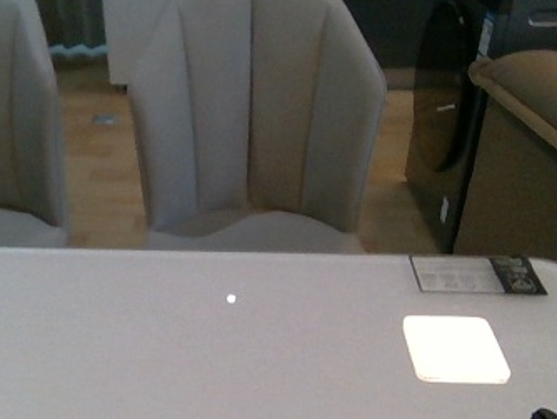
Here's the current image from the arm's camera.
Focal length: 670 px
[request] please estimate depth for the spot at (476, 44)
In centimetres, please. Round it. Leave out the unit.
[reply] 190
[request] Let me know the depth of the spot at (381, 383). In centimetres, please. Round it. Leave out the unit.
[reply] 62
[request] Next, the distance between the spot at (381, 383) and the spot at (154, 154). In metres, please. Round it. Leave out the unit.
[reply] 0.75
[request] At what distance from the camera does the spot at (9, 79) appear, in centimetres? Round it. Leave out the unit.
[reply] 120
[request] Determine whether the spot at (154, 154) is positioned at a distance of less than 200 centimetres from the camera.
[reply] yes
